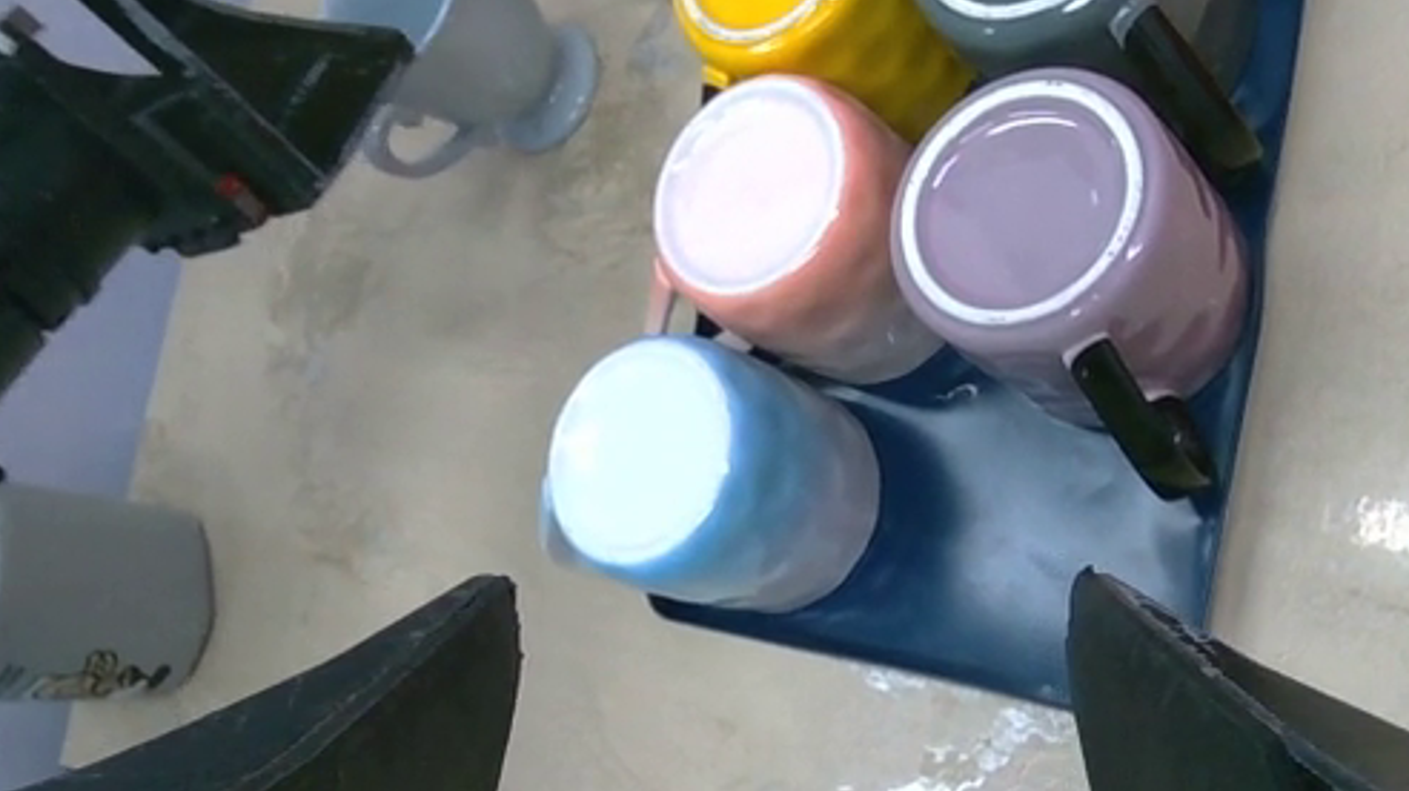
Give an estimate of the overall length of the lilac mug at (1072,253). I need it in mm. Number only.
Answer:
113
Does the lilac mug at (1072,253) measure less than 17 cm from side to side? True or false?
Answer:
True.
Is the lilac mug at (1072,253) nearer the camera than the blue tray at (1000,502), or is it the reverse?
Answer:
lilac mug
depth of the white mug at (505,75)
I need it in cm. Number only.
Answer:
48.4
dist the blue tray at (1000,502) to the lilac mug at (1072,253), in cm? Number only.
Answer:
11.4
